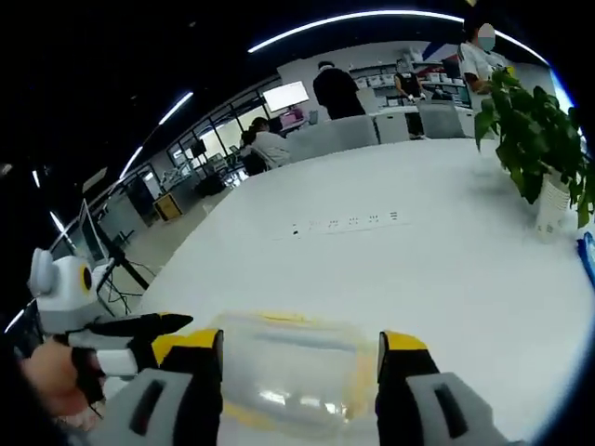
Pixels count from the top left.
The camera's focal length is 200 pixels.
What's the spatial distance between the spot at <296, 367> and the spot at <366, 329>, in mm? 97 mm
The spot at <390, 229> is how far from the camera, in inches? 13.0 in
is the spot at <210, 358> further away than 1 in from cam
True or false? true
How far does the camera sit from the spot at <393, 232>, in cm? 31.9 cm
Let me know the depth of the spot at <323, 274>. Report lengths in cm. 30.6 cm
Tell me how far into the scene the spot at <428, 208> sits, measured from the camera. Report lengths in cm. 33.1 cm
